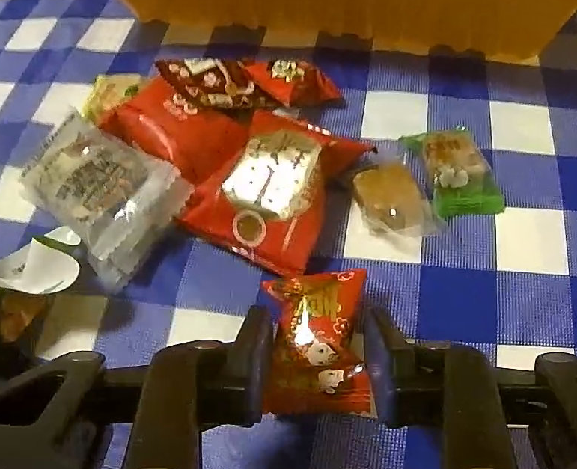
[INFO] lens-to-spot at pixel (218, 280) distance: 196 mm
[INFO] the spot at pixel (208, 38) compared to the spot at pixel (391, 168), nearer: the spot at pixel (391, 168)
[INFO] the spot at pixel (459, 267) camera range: 188 mm
